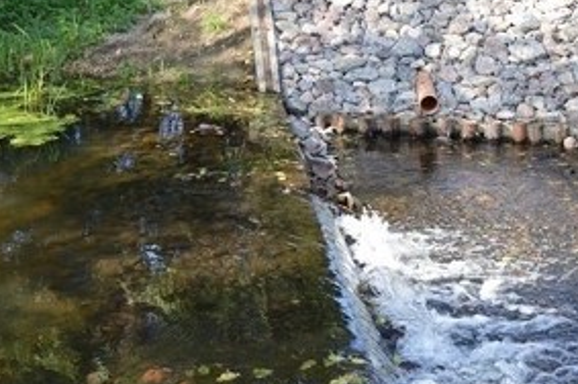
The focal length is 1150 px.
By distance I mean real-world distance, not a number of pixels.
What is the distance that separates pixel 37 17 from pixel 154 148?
473 centimetres

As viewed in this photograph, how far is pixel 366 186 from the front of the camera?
30.5 feet

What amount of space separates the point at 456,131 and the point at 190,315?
4987mm

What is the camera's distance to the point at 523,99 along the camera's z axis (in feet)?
35.5

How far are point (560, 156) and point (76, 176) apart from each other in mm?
4172

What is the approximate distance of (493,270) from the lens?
24.7 ft

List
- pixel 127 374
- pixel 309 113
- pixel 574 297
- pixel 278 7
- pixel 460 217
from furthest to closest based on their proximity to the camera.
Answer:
1. pixel 278 7
2. pixel 309 113
3. pixel 460 217
4. pixel 574 297
5. pixel 127 374

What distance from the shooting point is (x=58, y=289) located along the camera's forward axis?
6630 mm

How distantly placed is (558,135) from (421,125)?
1252mm

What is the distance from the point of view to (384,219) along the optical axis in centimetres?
852

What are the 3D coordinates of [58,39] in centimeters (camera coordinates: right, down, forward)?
(-247, -164, 1281)

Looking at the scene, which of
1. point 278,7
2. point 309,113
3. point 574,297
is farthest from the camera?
point 278,7

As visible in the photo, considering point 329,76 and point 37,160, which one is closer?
point 37,160

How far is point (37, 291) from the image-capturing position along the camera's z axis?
21.7 feet

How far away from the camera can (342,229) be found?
8.03 meters

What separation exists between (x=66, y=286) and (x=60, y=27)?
22.9 ft

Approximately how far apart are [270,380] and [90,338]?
1.09m

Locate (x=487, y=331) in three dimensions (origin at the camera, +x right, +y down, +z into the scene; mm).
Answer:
(1144, 810, 6586)

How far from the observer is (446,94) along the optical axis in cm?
1098

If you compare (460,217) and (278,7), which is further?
(278,7)

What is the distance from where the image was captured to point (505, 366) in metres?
6.16

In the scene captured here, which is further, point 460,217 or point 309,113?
point 309,113

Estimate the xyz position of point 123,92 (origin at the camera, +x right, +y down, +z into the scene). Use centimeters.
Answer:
(-160, -97, 1154)
